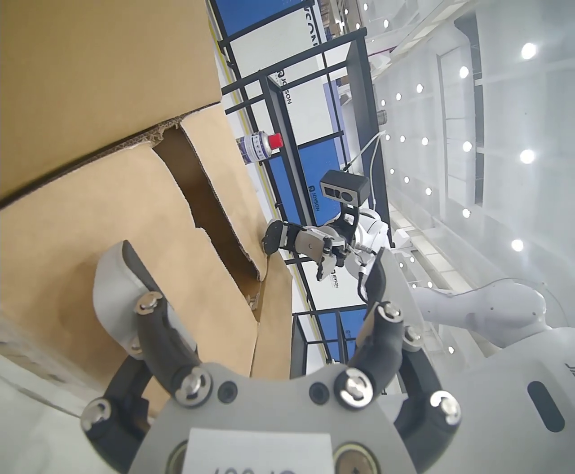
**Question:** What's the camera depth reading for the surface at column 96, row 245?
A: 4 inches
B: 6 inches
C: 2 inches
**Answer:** A

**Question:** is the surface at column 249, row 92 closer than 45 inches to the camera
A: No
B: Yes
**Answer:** A

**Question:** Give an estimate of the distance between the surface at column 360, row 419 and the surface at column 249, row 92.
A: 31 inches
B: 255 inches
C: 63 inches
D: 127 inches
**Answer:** D

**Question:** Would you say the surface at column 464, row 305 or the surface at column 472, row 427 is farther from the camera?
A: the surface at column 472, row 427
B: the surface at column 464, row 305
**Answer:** B

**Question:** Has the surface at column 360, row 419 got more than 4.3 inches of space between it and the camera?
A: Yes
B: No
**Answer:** B

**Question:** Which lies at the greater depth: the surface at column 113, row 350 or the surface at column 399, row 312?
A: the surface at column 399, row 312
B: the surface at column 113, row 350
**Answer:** B

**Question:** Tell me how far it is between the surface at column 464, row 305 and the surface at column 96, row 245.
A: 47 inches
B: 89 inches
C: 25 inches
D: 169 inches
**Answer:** C

